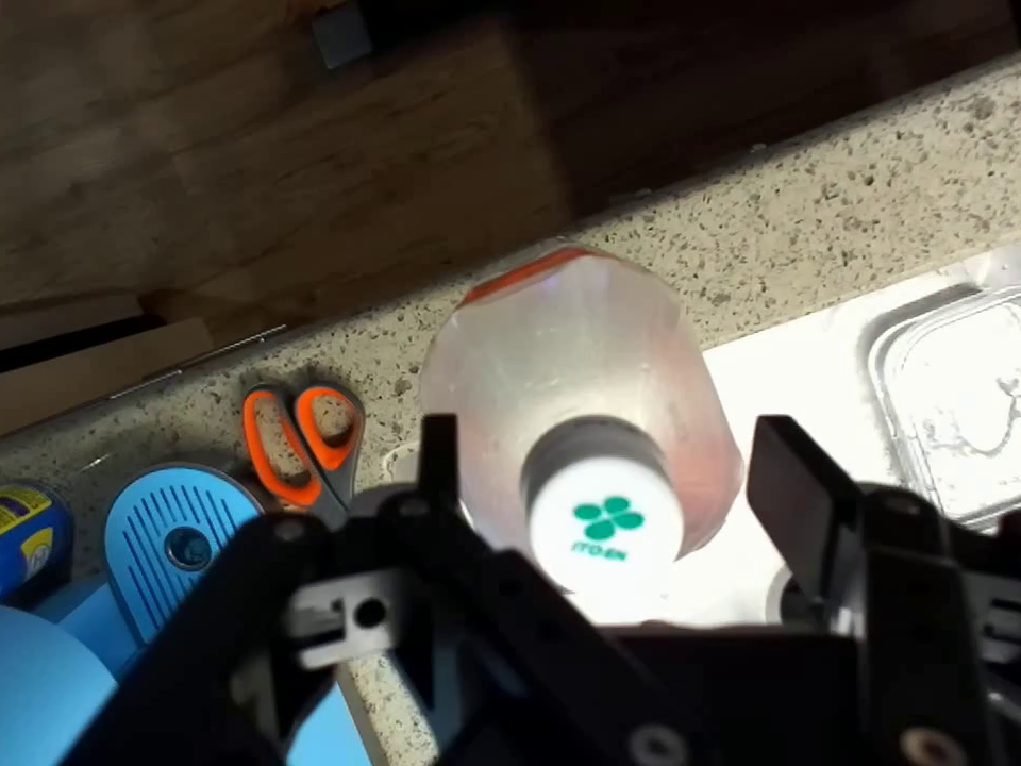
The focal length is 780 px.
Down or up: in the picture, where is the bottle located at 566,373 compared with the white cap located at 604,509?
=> Up.
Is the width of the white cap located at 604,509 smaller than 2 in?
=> Yes.
